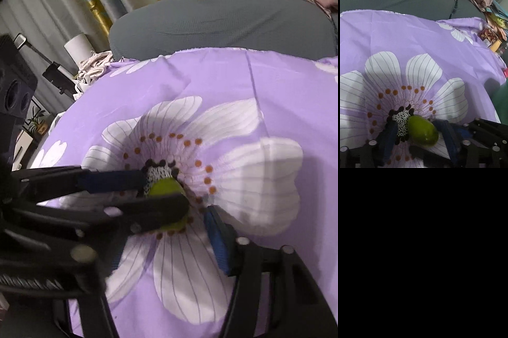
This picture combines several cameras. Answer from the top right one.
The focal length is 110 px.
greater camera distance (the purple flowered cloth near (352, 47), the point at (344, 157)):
purple flowered cloth near (352, 47)
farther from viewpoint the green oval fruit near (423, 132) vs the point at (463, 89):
point at (463, 89)
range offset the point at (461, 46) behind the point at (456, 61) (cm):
7.7
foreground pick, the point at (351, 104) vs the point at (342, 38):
point at (351, 104)
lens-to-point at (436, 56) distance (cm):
23.1
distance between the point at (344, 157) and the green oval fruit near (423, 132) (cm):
8.4
